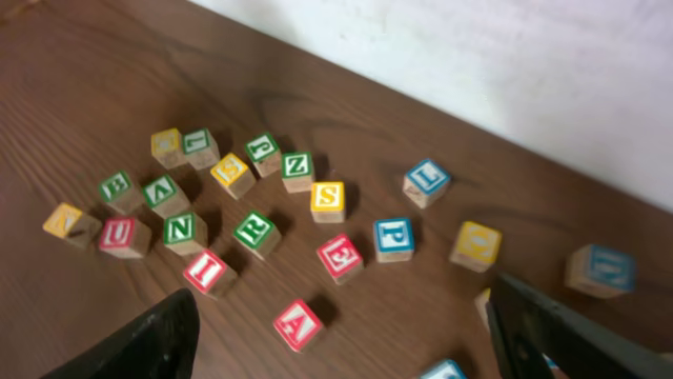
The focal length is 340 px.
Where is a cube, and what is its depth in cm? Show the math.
Location: (393, 235)
Opposite edges: (376, 242), (413, 238)
Size in pixels = sqrt((413 - 376)^2 + (242 - 238)^2) = 37 px
Real size ≈ 3.3 cm
Distance = focal length * real size / size in pixels = 340 * 3.3 / 37 = 30.3 cm
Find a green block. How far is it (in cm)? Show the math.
Location: (253, 230)
Opposite edges: (243, 242), (263, 217)
Size in pixels = sqrt((263 - 243)^2 + (242 - 217)^2) = 32 px
Real size ≈ 2.9 cm
Distance = focal length * real size / size in pixels = 340 * 2.9 / 32 = 30.8 cm
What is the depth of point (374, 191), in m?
0.35
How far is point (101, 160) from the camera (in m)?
0.41
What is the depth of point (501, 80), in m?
0.32
